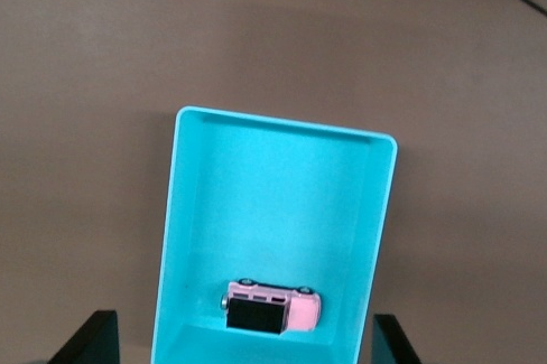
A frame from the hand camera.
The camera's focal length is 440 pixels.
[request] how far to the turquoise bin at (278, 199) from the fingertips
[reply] 15.7 in
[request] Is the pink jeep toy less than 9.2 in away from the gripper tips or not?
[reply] no
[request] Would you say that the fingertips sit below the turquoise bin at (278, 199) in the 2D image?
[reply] yes
